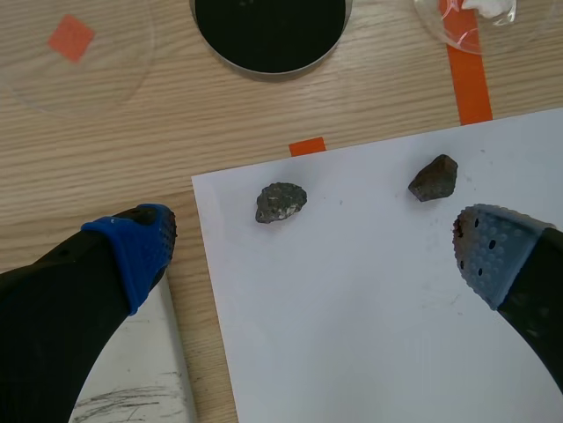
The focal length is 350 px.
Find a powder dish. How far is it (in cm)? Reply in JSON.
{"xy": [270, 30], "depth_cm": 19.3}
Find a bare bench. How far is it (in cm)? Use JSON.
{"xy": [177, 132], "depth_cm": 19.3}
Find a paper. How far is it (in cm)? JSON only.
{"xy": [352, 335], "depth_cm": 19.9}
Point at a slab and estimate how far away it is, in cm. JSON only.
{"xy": [150, 388], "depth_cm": 18.1}
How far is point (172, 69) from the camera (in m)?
0.193
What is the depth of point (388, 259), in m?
0.200
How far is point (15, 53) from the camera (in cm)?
18.8
